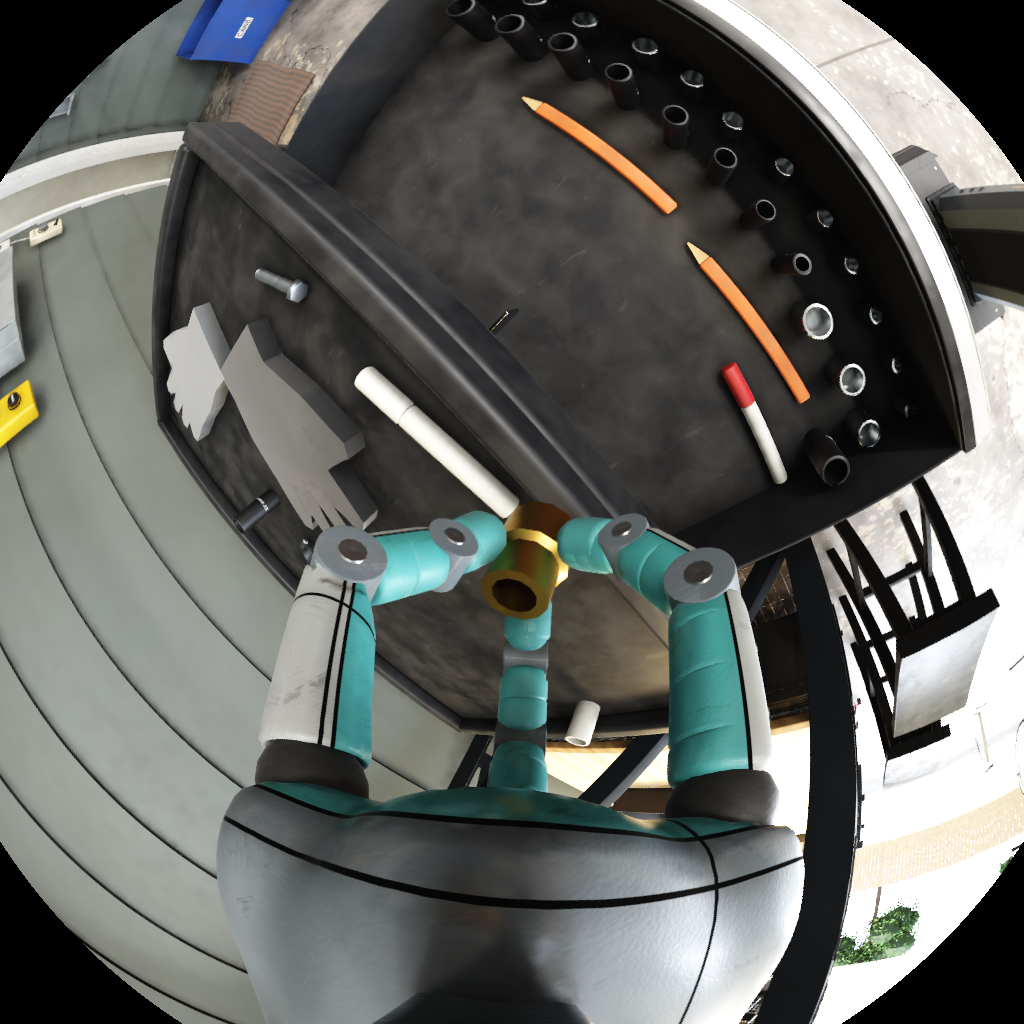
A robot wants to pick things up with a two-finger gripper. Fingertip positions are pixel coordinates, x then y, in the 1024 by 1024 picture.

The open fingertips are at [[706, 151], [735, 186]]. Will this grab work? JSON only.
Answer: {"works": true}

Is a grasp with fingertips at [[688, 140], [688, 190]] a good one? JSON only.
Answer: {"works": false, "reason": "slips"}

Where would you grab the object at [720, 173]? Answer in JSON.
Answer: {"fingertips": [[695, 157], [743, 182]]}

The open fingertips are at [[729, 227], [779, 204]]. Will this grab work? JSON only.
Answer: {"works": true}

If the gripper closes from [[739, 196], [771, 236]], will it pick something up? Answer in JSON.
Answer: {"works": true}

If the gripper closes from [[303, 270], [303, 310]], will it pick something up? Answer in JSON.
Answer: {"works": true}

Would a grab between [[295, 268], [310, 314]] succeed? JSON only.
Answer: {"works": false, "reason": "blocked"}

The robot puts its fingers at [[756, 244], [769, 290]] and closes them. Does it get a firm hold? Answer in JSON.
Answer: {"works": false, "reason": "slips"}

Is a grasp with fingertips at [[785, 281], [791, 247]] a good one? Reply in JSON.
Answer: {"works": true}

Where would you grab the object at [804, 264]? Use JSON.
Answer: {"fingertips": [[783, 242], [793, 288]]}

